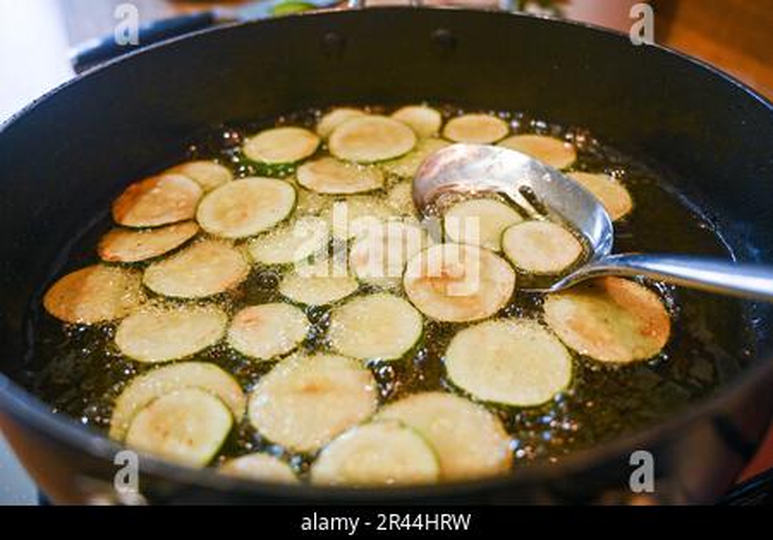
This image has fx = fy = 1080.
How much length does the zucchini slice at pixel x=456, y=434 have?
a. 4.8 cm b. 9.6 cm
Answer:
a.
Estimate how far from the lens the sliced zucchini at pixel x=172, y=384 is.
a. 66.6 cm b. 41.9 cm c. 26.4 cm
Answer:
b.
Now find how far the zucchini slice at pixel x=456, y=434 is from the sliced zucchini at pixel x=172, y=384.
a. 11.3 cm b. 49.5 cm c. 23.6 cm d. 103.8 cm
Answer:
a.
